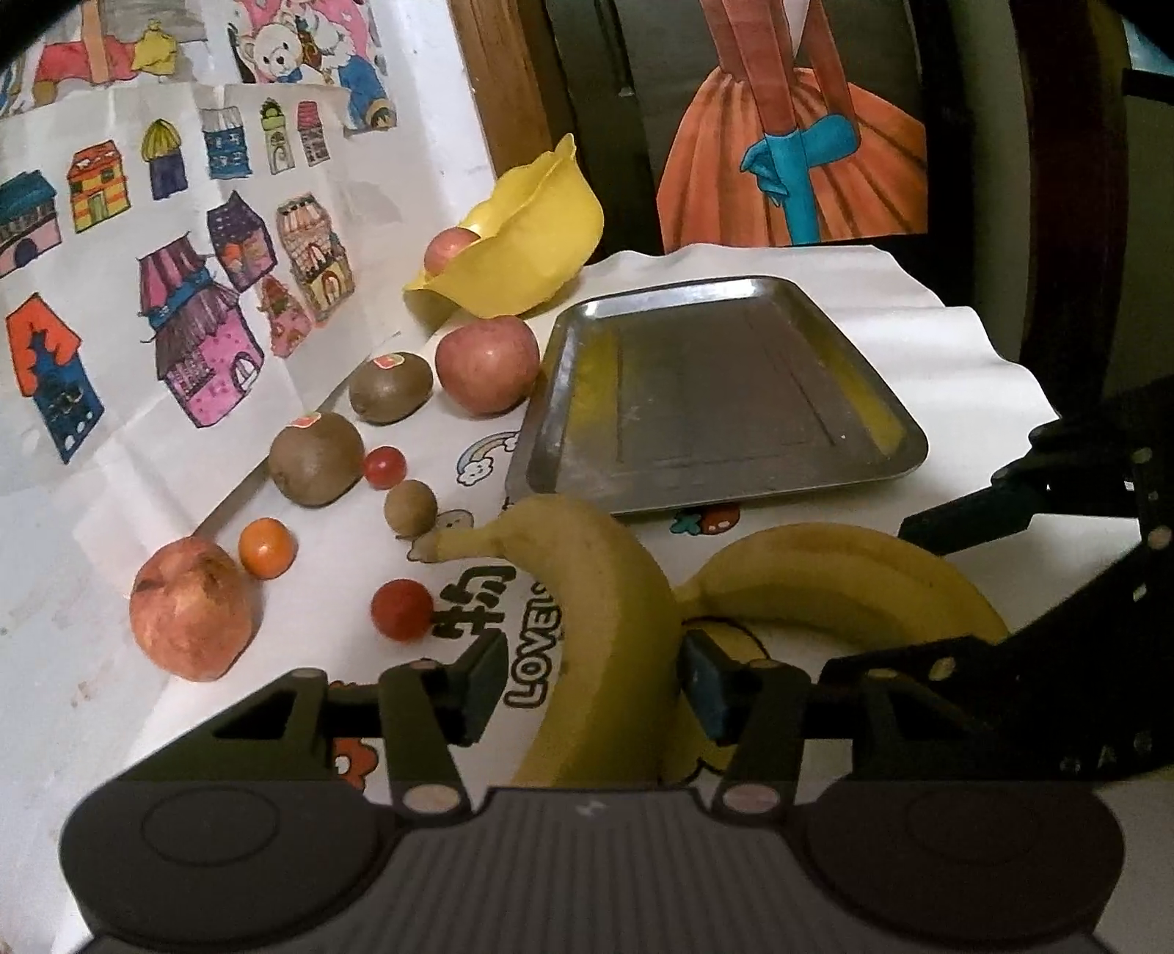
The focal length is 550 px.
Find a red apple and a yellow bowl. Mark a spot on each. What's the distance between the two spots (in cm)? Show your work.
Red apple: at (486, 362), depth ≈ 31.2 cm
Yellow bowl: at (540, 227), depth ≈ 41.2 cm
Offset in the image plane ≈ 15.0 cm
Depth offset = 41.2 − 31.2 = 10.0 cm
Total distance = √(offset in the image plane² + depth offset²) = √(15.0² + 10.0²) = 18.0 cm
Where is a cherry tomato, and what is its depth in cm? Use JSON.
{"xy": [401, 604], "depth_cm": 20.1}
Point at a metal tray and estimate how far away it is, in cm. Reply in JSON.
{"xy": [723, 389], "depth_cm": 31.6}
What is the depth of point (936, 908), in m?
0.034
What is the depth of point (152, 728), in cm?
18.3
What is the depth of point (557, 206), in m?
0.412
